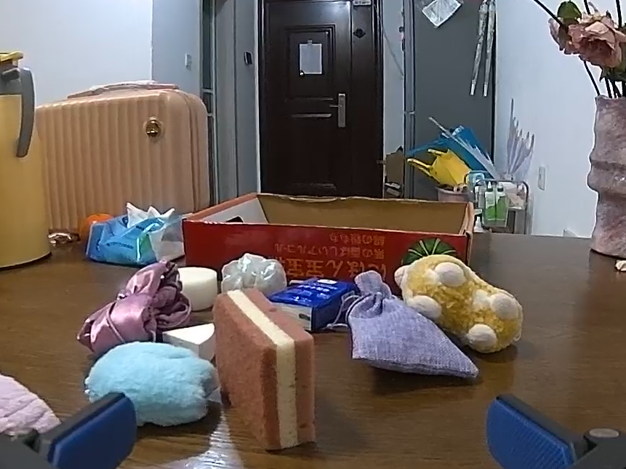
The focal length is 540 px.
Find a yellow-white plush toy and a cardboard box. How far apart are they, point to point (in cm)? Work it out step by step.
Yellow-white plush toy: at (439, 286), depth ≈ 41.8 cm
Cardboard box: at (350, 236), depth ≈ 57.1 cm
Offset across the image ≈ 7.7 cm
Depth offset = 57.1 - 41.8 = 15.3 cm
Distance = √(offset across the image² + depth offset²) = √(7.7² + 15.3²) = 17.1 cm
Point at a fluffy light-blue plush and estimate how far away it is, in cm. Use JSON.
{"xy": [168, 384], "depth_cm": 32.3}
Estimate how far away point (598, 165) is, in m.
0.725
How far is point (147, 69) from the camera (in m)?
2.875
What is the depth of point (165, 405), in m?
0.317
